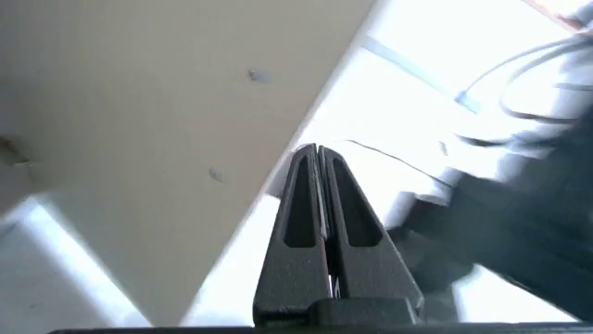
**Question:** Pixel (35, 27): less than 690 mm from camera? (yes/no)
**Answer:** Yes.

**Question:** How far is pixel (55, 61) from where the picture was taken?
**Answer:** About 37.6 cm.

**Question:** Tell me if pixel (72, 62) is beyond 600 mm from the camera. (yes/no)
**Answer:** No.

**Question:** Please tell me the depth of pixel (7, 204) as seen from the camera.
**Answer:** About 55.7 cm.

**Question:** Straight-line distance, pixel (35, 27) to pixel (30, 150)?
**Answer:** About 25.9 cm.

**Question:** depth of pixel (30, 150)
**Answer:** About 51.0 cm.

